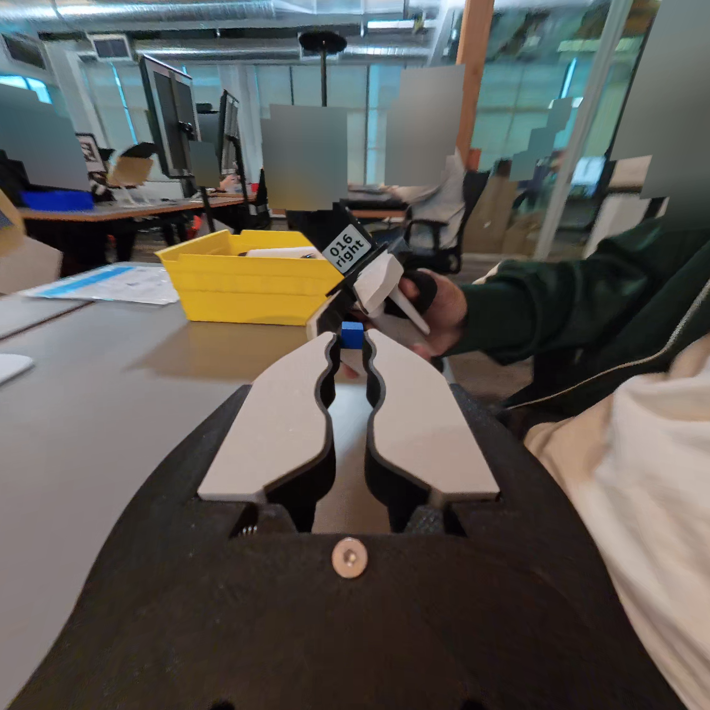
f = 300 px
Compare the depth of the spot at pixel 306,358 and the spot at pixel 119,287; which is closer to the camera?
the spot at pixel 306,358
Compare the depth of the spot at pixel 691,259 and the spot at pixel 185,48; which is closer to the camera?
the spot at pixel 691,259
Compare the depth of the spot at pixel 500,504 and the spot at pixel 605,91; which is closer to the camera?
the spot at pixel 500,504
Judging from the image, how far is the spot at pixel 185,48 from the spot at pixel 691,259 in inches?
roughly 299.0 inches
